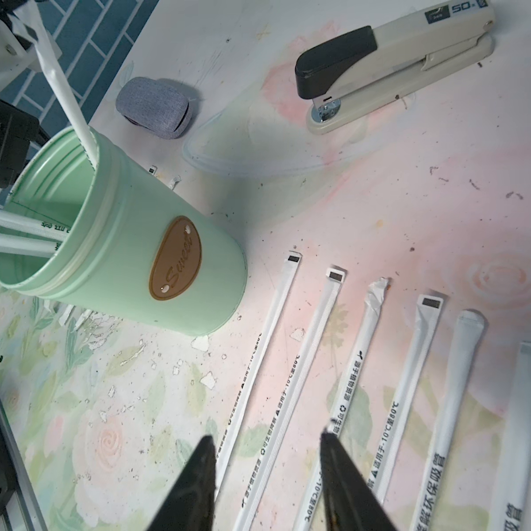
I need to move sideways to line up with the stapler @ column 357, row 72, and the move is 7.9 cm right.
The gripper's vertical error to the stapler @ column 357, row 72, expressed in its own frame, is 11.8 cm up.
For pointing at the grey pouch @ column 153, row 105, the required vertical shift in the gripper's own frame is up.
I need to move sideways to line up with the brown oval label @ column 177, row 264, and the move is 5.9 cm left.
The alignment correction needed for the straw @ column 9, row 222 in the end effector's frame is 16.2 cm left and 3.1 cm up.
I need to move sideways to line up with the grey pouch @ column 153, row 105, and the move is 14.7 cm left.
